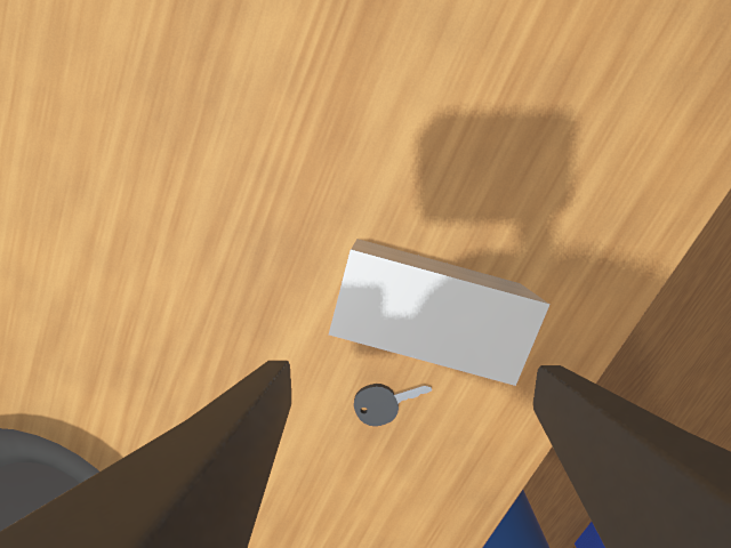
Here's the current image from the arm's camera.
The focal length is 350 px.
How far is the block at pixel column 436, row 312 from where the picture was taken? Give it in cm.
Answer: 14.5 centimeters
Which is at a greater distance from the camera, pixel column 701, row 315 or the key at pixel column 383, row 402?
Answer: pixel column 701, row 315
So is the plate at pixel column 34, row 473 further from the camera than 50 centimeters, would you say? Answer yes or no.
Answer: no
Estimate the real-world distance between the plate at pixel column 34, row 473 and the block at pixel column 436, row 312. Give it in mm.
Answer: 261 millimeters
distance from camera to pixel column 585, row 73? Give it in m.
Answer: 0.150 meters
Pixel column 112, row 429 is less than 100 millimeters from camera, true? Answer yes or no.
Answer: no
